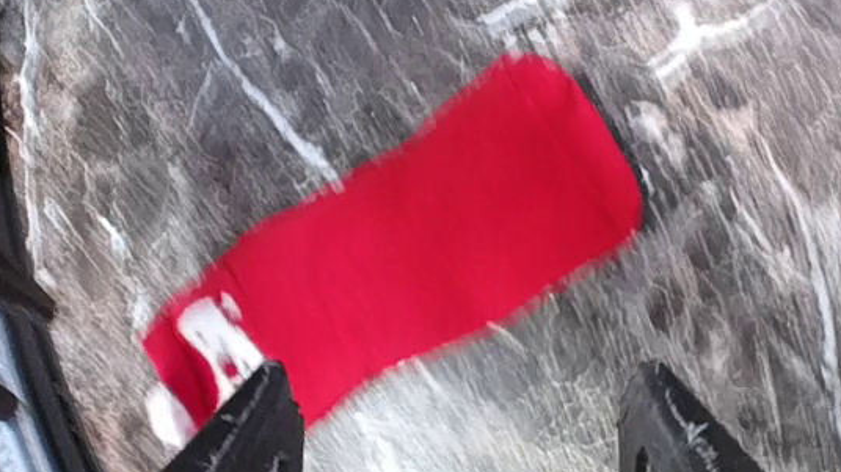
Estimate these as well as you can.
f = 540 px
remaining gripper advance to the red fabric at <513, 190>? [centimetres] 11.4 centimetres more.
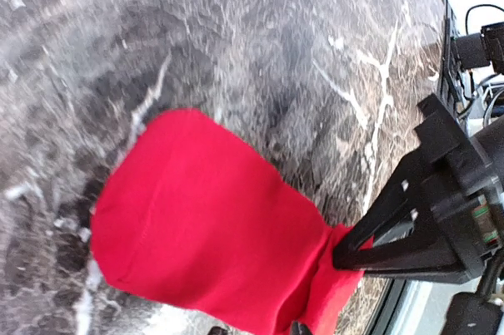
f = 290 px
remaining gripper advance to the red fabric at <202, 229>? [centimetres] 3.8 centimetres more.
